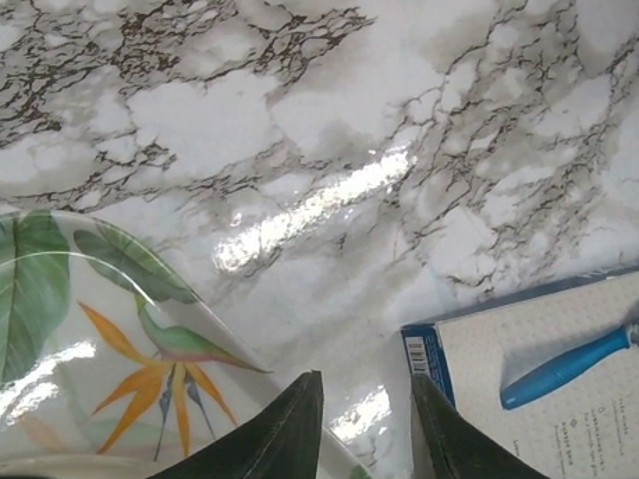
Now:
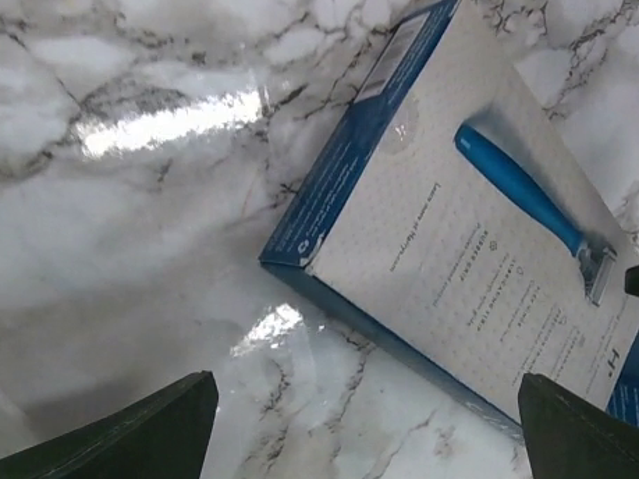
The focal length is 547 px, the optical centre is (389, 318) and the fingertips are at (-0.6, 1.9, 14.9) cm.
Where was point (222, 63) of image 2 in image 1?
[362, 165]
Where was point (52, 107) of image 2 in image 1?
[276, 220]
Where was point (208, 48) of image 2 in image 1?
[352, 159]
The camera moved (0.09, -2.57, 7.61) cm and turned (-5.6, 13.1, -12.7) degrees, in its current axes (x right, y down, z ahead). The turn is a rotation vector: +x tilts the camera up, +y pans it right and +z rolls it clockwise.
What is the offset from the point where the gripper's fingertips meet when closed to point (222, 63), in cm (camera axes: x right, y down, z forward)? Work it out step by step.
Match in image 1: (362, 165)
Lens distortion: small
Corrected for the turn = (362, 165) rotated by (5.6, -13.1, 12.7) degrees = (274, 83)
Parallax in x = 274 - 222 = 52 px
Pixels from centre = 274 - 389 = -115 px
Depth = (focal length * move right - pixels from centre * move ahead) / parallax = (547 * 0.09 - (-115) * 7.61) / 52 = (49.23 - (-875.15)) / 52 = 924.38 / 52 = 17.8 cm
Right of the camera = (x - centre x) * depth / focal length = (222 - 389) * 17.8 / 547 = -5.4 cm
Down from the camera = (y - centre y) * depth / focal length = (63 - 318) * 17.8 / 547 = -8.3 cm
From the fingertips = (right, down, depth) - fingertips = (-5.4, -8.3, 17.8) - (-0.6, 1.9, 14.9) = (-4.8, -10.2, 2.9) cm
Between the fingers? no
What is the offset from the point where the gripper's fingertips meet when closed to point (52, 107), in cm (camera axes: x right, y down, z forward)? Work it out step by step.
Match in image 1: (276, 220)
Lens distortion: small
Corrected for the turn = (276, 220) rotated by (5.6, -13.1, 12.7) degrees = (167, 115)
Parallax in x = 167 - 52 = 115 px
Pixels from centre = 167 - 389 = -222 px
Depth = (focal length * move right - pixels from centre * move ahead) / parallax = (547 * 0.09 - (-222) * 7.61) / 115 = (49.23 - (-1689.42)) / 115 = 1738.65 / 115 = 15.1 cm
Right of the camera = (x - centre x) * depth / focal length = (52 - 389) * 15.1 / 547 = -9.3 cm
Down from the camera = (y - centre y) * depth / focal length = (107 - 318) * 15.1 / 547 = -5.8 cm
From the fingertips = (right, down, depth) - fingertips = (-9.3, -5.8, 15.1) - (-0.6, 1.9, 14.9) = (-8.7, -7.7, 0.2) cm
Between the fingers? no
